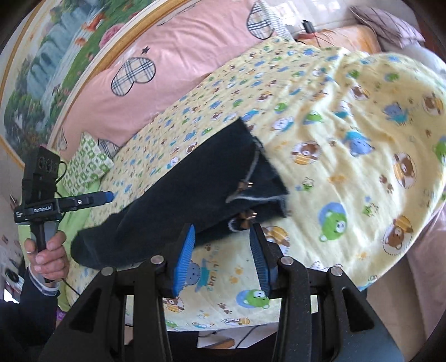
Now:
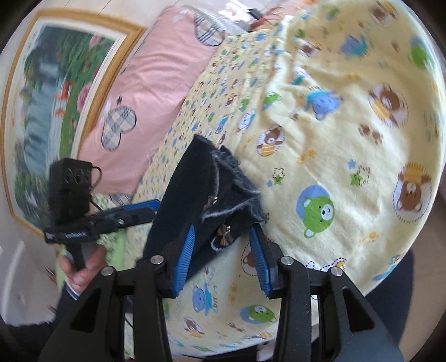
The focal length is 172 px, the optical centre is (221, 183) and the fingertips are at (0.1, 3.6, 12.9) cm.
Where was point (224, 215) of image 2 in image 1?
[258, 201]
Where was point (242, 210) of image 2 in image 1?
[273, 202]
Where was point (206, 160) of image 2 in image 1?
[245, 145]
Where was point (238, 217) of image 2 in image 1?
[266, 207]
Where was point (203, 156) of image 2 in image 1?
[242, 140]
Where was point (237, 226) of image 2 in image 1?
[263, 214]
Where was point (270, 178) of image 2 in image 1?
[299, 183]
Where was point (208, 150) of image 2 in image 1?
[251, 137]
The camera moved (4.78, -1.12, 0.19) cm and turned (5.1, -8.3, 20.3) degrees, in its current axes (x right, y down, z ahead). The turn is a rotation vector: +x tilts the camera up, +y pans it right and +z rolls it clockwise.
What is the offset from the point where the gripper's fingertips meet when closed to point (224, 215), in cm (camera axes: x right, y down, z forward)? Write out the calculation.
Match in image 1: (258, 201)
Lens distortion: small
Corrected for the turn = (258, 201) rotated by (-5.1, 8.3, -20.3) degrees = (292, 198)
Disparity in x = 292 − 224 = 68 px
Pixels from centre = 292 − 221 = 71 px
Depth = (focal length × move right − pixels from centre × move ahead) ÷ disparity = (172 × 4.78 − 71 × 0.19) ÷ 68 = (822.16 − 13.49) ÷ 68 = 808.67 ÷ 68 = 11.9 cm
Right of the camera = (x − centre x) × depth ÷ focal length = (224 − 221) × 11.9 ÷ 172 = 0.2 cm
Down from the camera = (y − centre y) × depth ÷ focal length = (215 − 183) × 11.9 ÷ 172 = 2.2 cm
Offset = (right, down, depth) − fingertips = (0.2, 2.2, 11.9) − (0.1, 3.6, 12.9) = (0.1, -1.4, -1.0) cm
Between the fingers? maybe
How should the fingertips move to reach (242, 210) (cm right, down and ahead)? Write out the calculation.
Match in image 1: (273, 202)
Lens distortion: small
Corrected for the turn = (273, 202) rotated by (-5.1, 8.3, -20.3) degrees = (308, 194)
Disparity in x = 308 − 242 = 66 px
Pixels from centre = 308 − 221 = 87 px
Depth = (focal length × move right − pixels from centre × move ahead) ÷ disparity = (172 × 4.78 − 87 × 0.19) ÷ 66 = (822.16 − 16.53) ÷ 66 = 805.63 ÷ 66 = 12.2 cm
Right of the camera = (x − centre x) × depth ÷ focal length = (242 − 221) × 12.2 ÷ 172 = 1.5 cm
Down from the camera = (y − centre y) × depth ÷ focal length = (210 − 183) × 12.2 ÷ 172 = 1.9 cm
Offset = (right, down, depth) − fingertips = (1.5, 1.9, 12.2) − (0.1, 3.6, 12.9) = (1.4, -1.7, -0.7) cm
Between the fingers? no
